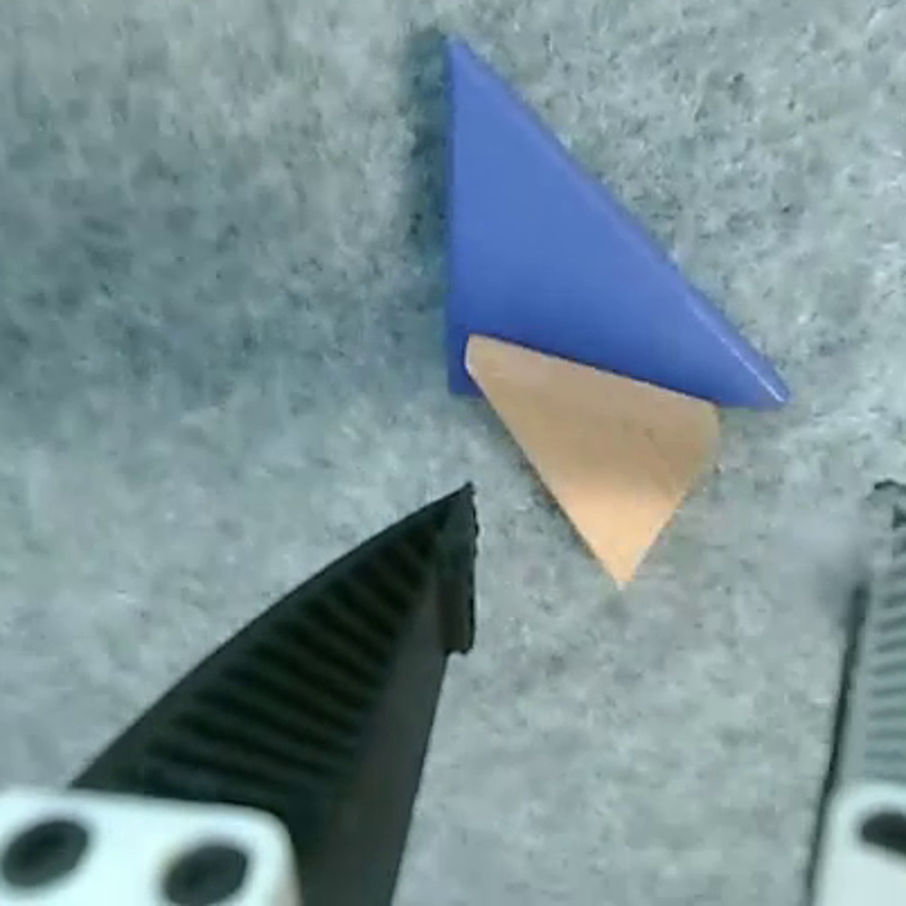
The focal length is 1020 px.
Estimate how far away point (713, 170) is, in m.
0.136
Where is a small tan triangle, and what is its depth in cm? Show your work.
Position in the image: (618, 445)
Endpoints: (536, 468), (654, 385)
Span in pixels = √((654 - 536)² + (468 - 385)²) = 144 px
True span ≈ 2.1 cm
Depth = focal length · true span / span in pixels = 1020 · 2.1 / 144 = 14.9 cm
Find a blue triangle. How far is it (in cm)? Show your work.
Position in the image: (557, 273)
Endpoints: (448, 378), (626, 212)
Span in pixels = √((626 - 448)² + (378 - 212)²) = 243 px
True span ≈ 3.5 cm
Depth = focal length · true span / span in pixels = 1020 · 3.5 / 243 = 14.7 cm
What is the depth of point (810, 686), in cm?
16.3
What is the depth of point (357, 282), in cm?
14.6
